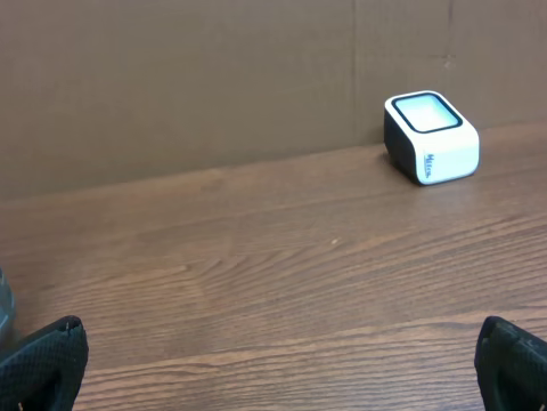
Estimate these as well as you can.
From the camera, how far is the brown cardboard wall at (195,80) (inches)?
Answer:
22.1 inches from the camera.
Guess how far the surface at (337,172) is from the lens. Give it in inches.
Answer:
The surface at (337,172) sits about 21.5 inches away.
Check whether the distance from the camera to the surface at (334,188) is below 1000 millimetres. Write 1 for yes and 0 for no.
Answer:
1
